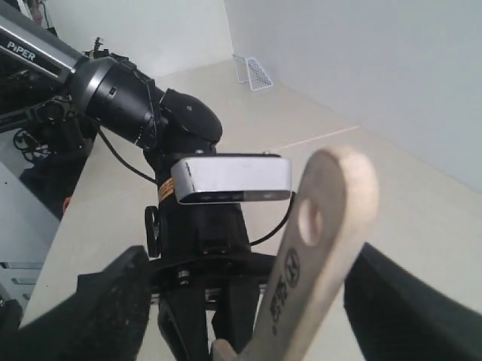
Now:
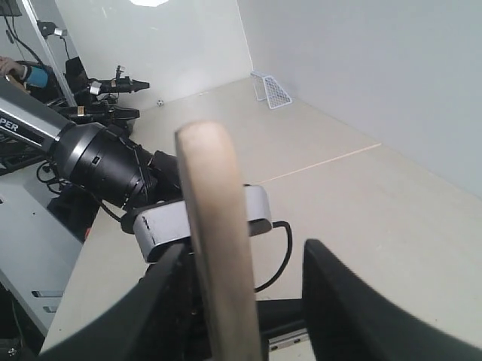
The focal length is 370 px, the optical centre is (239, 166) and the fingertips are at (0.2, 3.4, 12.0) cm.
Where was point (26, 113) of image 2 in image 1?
[44, 43]
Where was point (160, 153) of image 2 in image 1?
[171, 90]
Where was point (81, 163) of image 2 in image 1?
[98, 94]
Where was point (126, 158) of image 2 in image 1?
[140, 92]
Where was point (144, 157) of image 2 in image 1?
[156, 94]
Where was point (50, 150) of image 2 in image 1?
[66, 82]
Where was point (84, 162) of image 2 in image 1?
[101, 93]
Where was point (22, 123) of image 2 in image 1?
[40, 53]
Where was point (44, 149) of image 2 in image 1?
[60, 80]
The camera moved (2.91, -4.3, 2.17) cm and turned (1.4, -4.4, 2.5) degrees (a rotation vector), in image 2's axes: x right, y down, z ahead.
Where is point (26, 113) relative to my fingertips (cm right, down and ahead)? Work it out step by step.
In image 1: (44, 43)
Lens distortion: small
Corrected for the turn = (44, 43) rotated by (-1.4, 4.4, -2.5) degrees = (76, 65)
Disparity in x = 76 − 26 = 50 px
Pixels from centre = 76 − 239 = -163 px
Depth = (focal length × move right − pixels from centre × move ahead) ÷ disparity = (370 × 2.91 − (-163) × 2.17) ÷ 50 = (1076.7 − (-353.71)) ÷ 50 = 1430.41 ÷ 50 = 28.6 cm
Right of the camera ≈ -16.2 cm
Down from the camera ≈ -4.0 cm
From the fingertips = (right, down, depth) − fingertips = (-16.2, -4.0, 28.6) − (0.2, 3.4, 12.0) = (-16.4, -7.4, 16.6) cm
Between the fingers? no
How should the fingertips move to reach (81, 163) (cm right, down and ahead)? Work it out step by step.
In image 1: (98, 94)
Lens distortion: small
Corrected for the turn = (98, 94) rotated by (-1.4, 4.4, -2.5) degrees = (127, 110)
Disparity in y = 110 − 163 = -53 px
Pixels from centre = 110 − 166 = -56 px
Depth = (focal length × move down − pixels from centre × move ahead) ÷ disparity = (370 × (-4.3) − (-56) × 2.17) ÷ (-53) = (-1591 − (-121.52)) ÷ (-53) = -1469.48 ÷ (-53) = 27.7 cm
Right of the camera = (x − centre x) × depth ÷ focal length = (81 − 239) × 27.7 ÷ 370 = -11.8 cm
Down from the camera = (y − centre y) × depth ÷ focal length = (163 − 166) × 27.7 ÷ 370 = -0.2 cm
From the fingertips = (right, down, depth) − fingertips = (-11.8, -0.2, 27.7) − (0.2, 3.4, 12.0) = (-12.0, -3.6, 15.7) cm
Between the fingers? no
